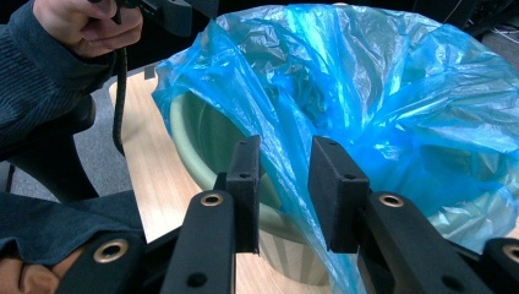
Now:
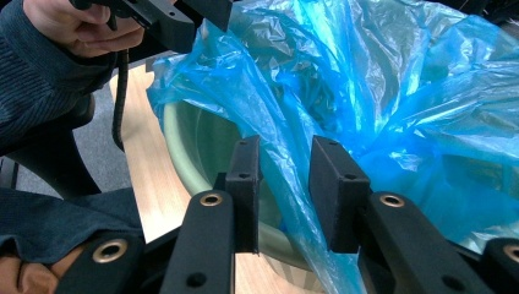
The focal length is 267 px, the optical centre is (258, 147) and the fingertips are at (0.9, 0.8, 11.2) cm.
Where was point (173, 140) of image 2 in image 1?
[179, 135]
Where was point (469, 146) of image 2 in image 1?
[442, 136]
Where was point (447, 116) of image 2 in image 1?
[423, 112]
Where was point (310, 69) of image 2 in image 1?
[302, 71]
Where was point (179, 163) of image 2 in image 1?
[186, 155]
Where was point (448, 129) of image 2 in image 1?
[424, 122]
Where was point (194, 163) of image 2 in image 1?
[198, 155]
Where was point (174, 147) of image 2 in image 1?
[181, 142]
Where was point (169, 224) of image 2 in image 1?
[169, 224]
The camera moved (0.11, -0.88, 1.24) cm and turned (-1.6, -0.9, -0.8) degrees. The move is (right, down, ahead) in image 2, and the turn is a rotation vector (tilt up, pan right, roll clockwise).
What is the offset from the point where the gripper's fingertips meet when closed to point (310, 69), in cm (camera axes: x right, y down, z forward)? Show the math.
Same point in image 1: (302, 71)
Lens distortion: small
Without the rotation = (302, 71) rotated by (1.6, 0.9, 0.8) degrees = (308, 63)
Parallax in y = 63 - 69 = -6 px, too small to triangulate
Depth by eye ≈ 18.4 cm
Right of the camera = (x - centre x) · depth / focal length = (310 - 258) · 18.4 / 267 = 3.6 cm
Down from the camera = (y - centre y) · depth / focal length = (69 - 147) · 18.4 / 267 = -5.4 cm
Offset = (right, down, depth) - fingertips = (3.6, -5.4, 18.4) - (0.9, 0.8, 11.2) = (2.7, -6.2, 7.2) cm
Between the fingers? no
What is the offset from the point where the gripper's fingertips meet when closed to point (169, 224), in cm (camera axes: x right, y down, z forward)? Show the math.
Same point in image 1: (169, 224)
Lens distortion: small
Without the rotation = (169, 224) rotated by (1.6, 0.9, 0.8) degrees = (173, 214)
Parallax in y = 214 - 224 = -10 px
Pixels from centre = 214 - 147 = 67 px
Depth = (focal length · move down - pixels from centre · move ahead) / parallax = (267 · (-0.88) - 67 · 1.24) / (-10) = (-234.96 - 83.08) / (-10) = -318.04 / (-10) = 31.8 cm
Right of the camera = (x - centre x) · depth / focal length = (169 - 258) · 31.8 / 267 = -10.6 cm
Down from the camera = (y - centre y) · depth / focal length = (224 - 147) · 31.8 / 267 = 9.2 cm
Offset = (right, down, depth) - fingertips = (-10.6, 9.2, 31.8) - (0.9, 0.8, 11.2) = (-11.5, 8.4, 20.6) cm
Between the fingers? no
